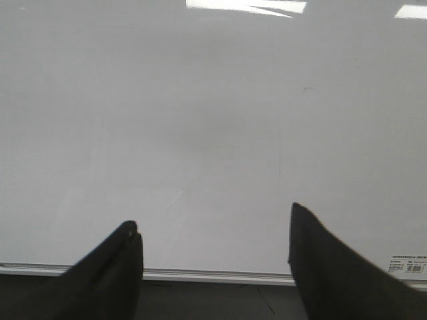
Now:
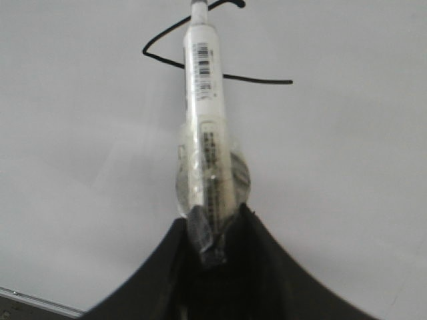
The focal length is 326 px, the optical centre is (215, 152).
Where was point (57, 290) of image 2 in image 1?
[39, 247]
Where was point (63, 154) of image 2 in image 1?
[45, 106]
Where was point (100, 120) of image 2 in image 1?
[71, 73]
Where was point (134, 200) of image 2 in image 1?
[98, 133]
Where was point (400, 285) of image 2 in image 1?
[279, 157]
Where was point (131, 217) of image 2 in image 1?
[97, 149]
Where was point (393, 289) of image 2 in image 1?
[276, 162]
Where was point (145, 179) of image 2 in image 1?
[105, 114]
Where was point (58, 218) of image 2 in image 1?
[41, 165]
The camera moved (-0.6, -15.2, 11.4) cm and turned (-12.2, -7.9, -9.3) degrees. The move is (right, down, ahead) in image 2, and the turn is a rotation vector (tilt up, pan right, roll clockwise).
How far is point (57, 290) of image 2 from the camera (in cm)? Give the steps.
Same point in image 1: (39, 247)
Lens distortion: small
Without the rotation = (39, 247) rotated by (12.2, 7.9, 9.3) degrees = (91, 149)
Parallax in y = 149 - 290 = -141 px
Pixels from centre = 149 - 152 = -3 px
Depth = (focal length × move down - pixels from centre × move ahead) / parallax = (326 × (-15.2) - (-3) × 11.4) / (-141) = (-4955.2 - (-34.2)) / (-141) = -4921 / (-141) = 34.9 cm
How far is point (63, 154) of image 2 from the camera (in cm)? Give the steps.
Same point in image 1: (45, 106)
Lens distortion: small
Without the rotation = (45, 106) rotated by (12.2, 7.9, 9.3) degrees = (105, 13)
Parallax in y = 13 - 154 = -141 px
Pixels from centre = 13 - 152 = -139 px
Depth = (focal length × move down - pixels from centre × move ahead) / parallax = (326 × (-15.2) - (-139) × 11.4) / (-141) = (-4955.2 - (-1584.6)) / (-141) = -3370.6 / (-141) = 23.9 cm
